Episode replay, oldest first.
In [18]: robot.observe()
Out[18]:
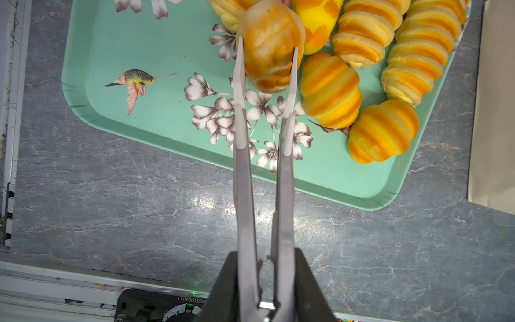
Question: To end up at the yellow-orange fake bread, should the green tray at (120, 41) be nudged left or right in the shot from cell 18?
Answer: right

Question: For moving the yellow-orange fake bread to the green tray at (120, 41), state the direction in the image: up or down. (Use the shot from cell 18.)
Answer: up

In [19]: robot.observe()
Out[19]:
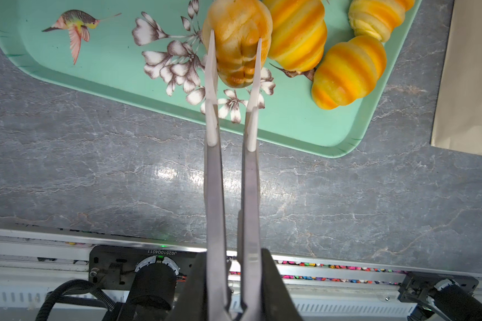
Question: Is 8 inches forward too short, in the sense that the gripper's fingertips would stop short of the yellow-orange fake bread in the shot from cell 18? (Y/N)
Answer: N

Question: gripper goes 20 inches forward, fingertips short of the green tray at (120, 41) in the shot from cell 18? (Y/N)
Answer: N

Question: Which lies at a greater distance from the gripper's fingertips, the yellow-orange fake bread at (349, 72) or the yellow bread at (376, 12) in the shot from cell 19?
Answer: the yellow bread

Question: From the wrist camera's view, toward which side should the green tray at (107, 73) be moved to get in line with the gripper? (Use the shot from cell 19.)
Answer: right

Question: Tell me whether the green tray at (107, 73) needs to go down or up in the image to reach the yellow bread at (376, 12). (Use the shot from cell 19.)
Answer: up

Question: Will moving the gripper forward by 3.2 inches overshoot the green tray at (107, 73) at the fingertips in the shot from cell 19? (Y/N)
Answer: N

